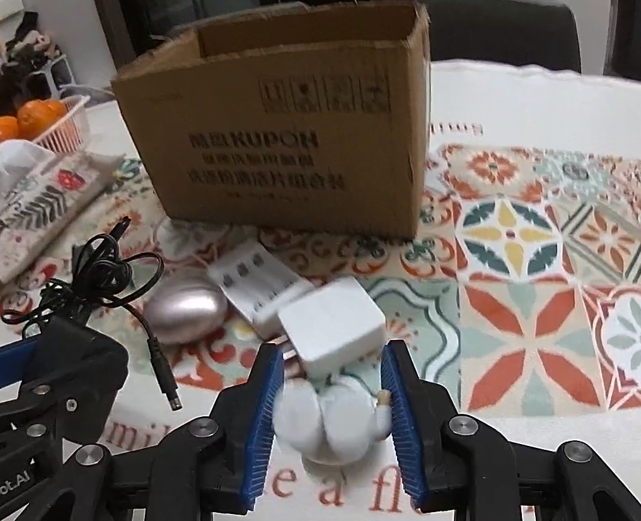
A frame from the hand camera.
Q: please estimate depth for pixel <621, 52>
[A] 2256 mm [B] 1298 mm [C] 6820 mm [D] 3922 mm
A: A
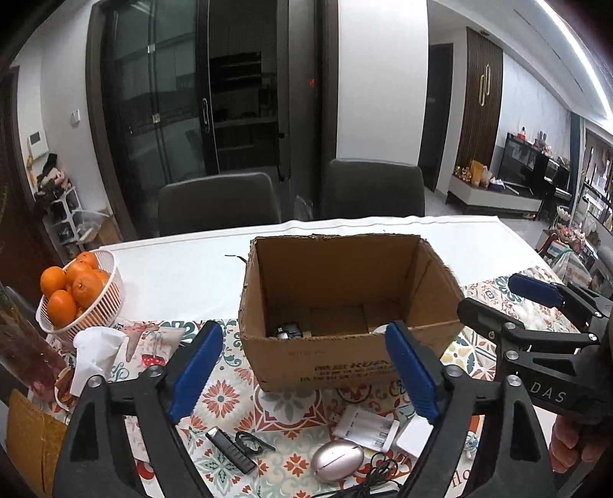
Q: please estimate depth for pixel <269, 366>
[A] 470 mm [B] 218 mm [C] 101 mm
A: B
